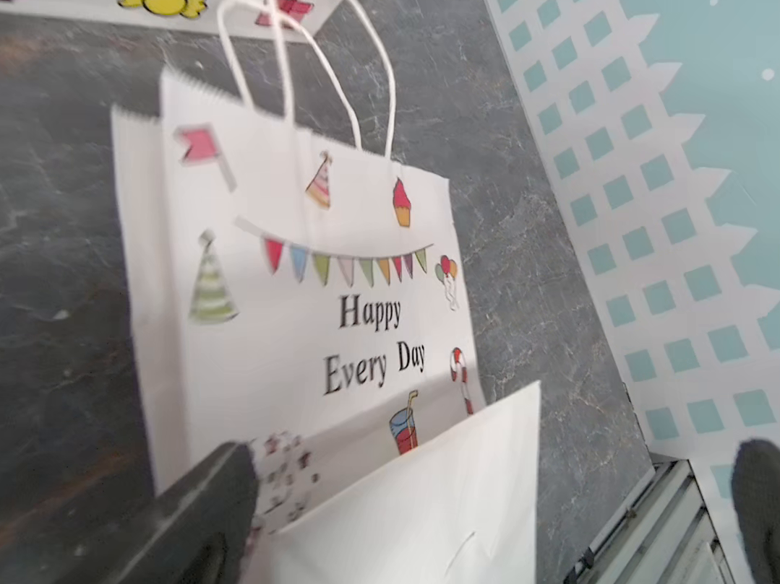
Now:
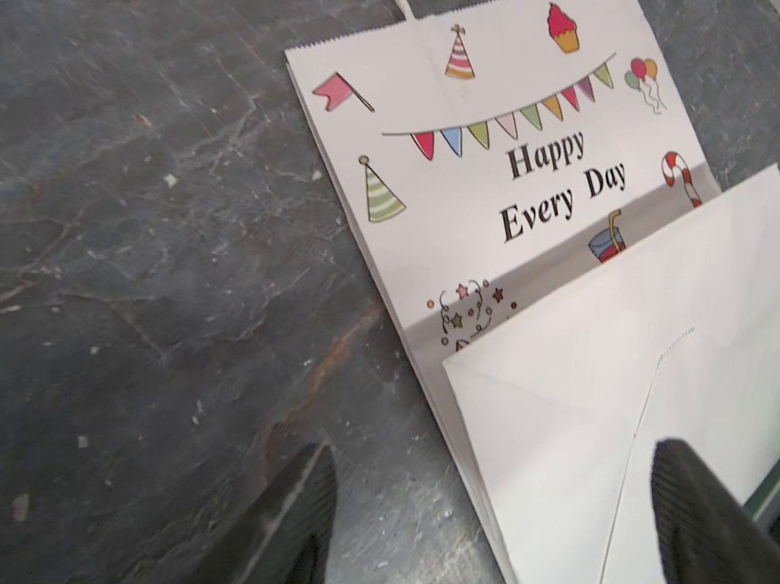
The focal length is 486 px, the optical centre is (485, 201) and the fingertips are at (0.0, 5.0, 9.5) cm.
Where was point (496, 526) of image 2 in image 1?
out of view
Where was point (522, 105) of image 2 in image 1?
[362, 255]
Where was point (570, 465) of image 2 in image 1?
out of view
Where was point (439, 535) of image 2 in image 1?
out of view
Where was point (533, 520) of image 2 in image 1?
out of view
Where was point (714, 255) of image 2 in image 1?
[497, 458]
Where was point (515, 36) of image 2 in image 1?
[369, 190]
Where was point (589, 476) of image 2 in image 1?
out of view
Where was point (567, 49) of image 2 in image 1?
[401, 222]
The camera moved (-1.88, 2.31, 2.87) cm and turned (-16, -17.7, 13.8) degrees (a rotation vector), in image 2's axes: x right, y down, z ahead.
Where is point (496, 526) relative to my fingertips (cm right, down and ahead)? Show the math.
Same point in image 1: out of view, so can't triangulate
Estimated depth ~ 18.1 cm
Right of the camera ~ 0.4 cm
Down from the camera ~ 11.4 cm
From the fingertips = (right, down, depth) - fingertips = (0.4, 11.4, 18.1) - (0.0, 5.0, 9.5) = (0.4, 6.4, 8.6) cm
Between the fingers? no
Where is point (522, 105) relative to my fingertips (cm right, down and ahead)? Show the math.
Same point in image 1: (362, 255)
Lens distortion: small, but non-square pixels can throw off triangulation
Estimated depth ~ 25.9 cm
Right of the camera ~ 2.0 cm
Down from the camera ~ -4.8 cm
From the fingertips = (right, down, depth) - fingertips = (2.0, -4.8, 25.9) - (0.0, 5.0, 9.5) = (2.0, -9.8, 16.4) cm
Between the fingers? no
